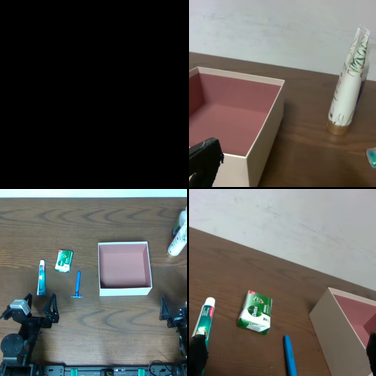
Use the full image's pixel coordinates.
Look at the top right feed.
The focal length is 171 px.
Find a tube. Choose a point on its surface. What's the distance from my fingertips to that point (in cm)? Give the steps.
Where the fingertips would meet: pixel (300, 154), depth: about 9.5 cm
Tube: pixel (348, 87), depth: about 29.0 cm
Forward = object depth - fingertip depth = 29.0 - 9.5 = 19.5 cm
Right of the fingertips: about 8.2 cm
Down from the fingertips: about -4.1 cm
Total distance = sqrt(forward^2 + right^2 + down^2) = sqrt(19.5^2 + 8.2^2 + (-4.1)^2) = 21.5 cm
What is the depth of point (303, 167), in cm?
27.6
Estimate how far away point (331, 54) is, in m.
0.582
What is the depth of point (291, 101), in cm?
43.5
